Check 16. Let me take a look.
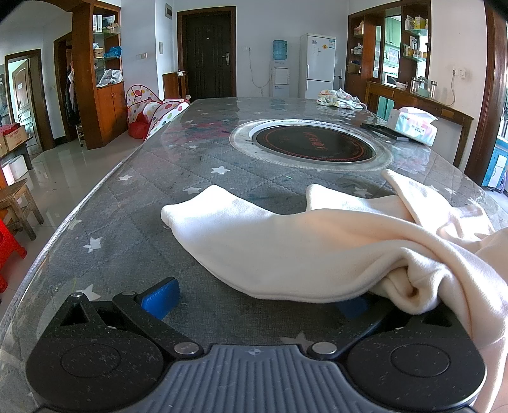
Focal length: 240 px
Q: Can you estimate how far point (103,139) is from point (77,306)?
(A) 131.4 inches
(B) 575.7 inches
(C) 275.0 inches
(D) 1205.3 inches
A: (A) 131.4 inches
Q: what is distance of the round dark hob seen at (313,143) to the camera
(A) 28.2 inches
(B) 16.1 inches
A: (B) 16.1 inches
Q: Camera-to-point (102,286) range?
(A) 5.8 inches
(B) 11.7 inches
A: (A) 5.8 inches
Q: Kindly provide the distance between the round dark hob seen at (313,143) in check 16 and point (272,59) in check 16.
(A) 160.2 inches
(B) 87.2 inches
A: (A) 160.2 inches
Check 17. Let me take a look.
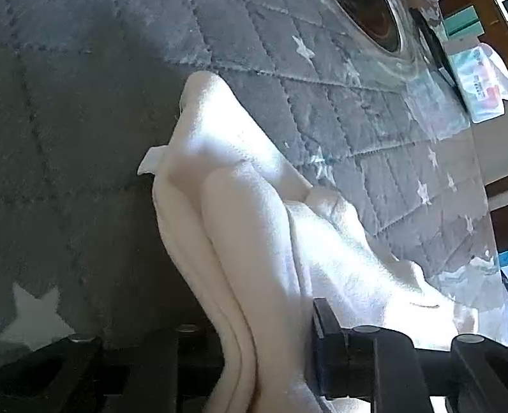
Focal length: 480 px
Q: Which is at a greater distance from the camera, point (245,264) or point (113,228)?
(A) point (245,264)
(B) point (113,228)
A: (B) point (113,228)
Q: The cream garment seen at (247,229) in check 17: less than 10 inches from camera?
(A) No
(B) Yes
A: (B) Yes
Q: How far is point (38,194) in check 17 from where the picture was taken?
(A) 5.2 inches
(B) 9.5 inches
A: (A) 5.2 inches
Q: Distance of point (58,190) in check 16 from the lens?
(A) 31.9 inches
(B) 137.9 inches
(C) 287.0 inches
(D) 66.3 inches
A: (D) 66.3 inches
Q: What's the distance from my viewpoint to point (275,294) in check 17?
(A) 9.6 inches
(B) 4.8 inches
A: (B) 4.8 inches
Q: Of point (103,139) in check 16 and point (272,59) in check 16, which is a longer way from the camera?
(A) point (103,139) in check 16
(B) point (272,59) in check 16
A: (B) point (272,59) in check 16
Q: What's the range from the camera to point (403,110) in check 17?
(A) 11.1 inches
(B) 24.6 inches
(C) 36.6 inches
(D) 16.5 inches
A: (D) 16.5 inches
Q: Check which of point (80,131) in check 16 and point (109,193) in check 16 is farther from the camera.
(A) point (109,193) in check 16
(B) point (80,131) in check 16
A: (B) point (80,131) in check 16
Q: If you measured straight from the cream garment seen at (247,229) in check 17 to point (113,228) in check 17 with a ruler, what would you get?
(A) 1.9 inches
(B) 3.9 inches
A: (A) 1.9 inches
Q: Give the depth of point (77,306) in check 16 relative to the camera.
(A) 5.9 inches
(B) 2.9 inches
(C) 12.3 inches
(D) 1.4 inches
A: (B) 2.9 inches
